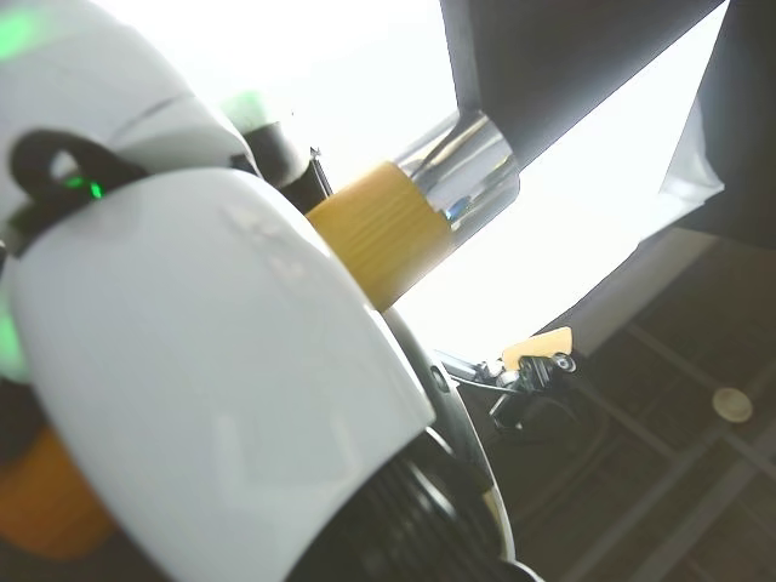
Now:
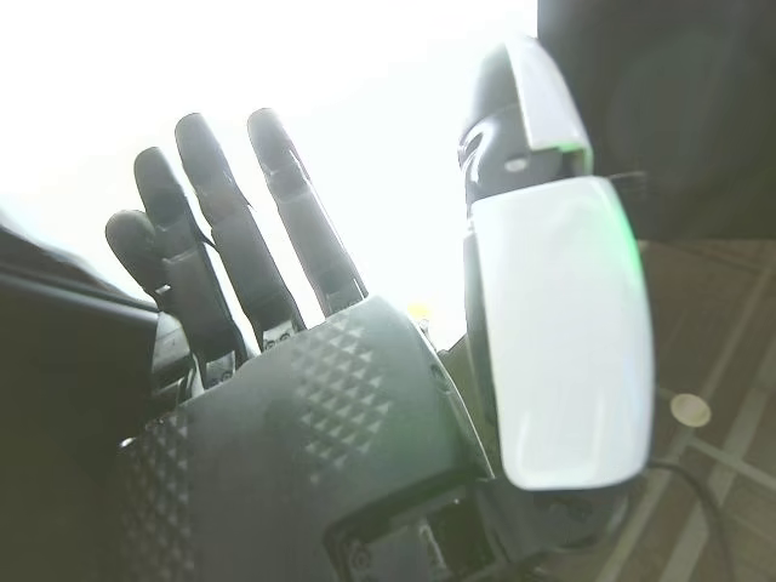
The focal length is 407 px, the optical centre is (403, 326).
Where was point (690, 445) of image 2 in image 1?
[722, 438]
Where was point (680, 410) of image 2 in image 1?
[722, 403]
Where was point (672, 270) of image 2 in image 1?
[754, 257]
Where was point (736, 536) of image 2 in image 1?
[741, 527]
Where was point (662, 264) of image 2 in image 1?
[745, 249]
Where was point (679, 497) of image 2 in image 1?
[695, 482]
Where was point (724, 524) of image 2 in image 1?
[732, 514]
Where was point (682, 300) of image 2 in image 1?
[755, 291]
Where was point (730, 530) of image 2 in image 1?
[737, 521]
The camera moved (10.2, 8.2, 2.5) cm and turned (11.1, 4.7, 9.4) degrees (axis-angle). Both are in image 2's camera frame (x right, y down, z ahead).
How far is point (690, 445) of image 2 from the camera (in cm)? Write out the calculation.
Same point in image 1: (722, 438)
Lens distortion: too large to triangulate
Depth ≈ 170.4 cm
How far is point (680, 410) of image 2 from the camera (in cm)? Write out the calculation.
Same point in image 1: (722, 403)
Lens distortion: too large to triangulate
Depth ≈ 176.7 cm
